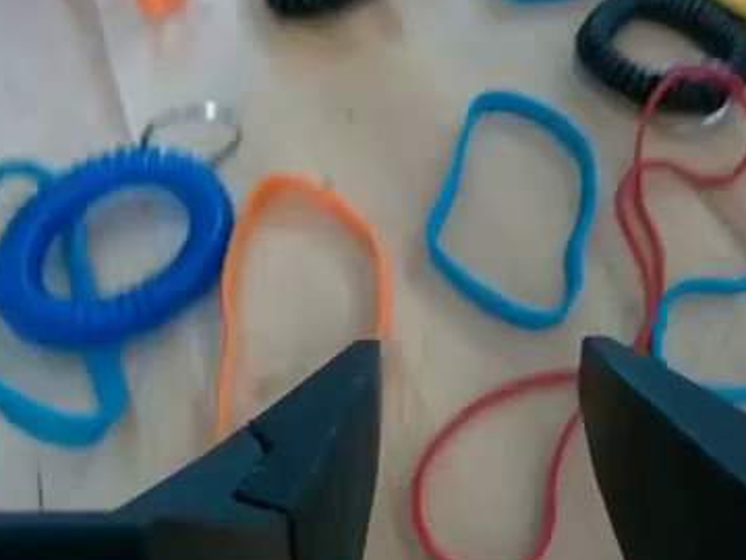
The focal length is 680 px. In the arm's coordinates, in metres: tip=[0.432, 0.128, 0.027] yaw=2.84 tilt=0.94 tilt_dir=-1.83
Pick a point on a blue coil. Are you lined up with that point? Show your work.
Blue coil: at (112, 247)
Spot straight below the gripper: (489, 448)
Offset right in the image ≈ -0.089 m
Offset up in the image ≈ 0.048 m
Image right, in the arm's axes = (cos(yaw), sin(yaw)) = (cos(2.84), sin(2.84)) = (-0.955, 0.297)
Image up, in the arm's axes = (-sin(yaw), cos(yaw)) = (-0.297, -0.955)
Move = offset right · image right + offset up · image up = -0.089 · (-0.955, 0.297) + 0.048 · (-0.297, -0.955) = (0.071, -0.072) m
New position = tip + move = (0.432, 0.128) + (0.071, -0.072) = (0.503, 0.056) m
Distance to move = √(0.071² + (-0.072)²) = 0.101 m
Lined up (within 0.02 m)? 0.101 ≥ 0.02, so no
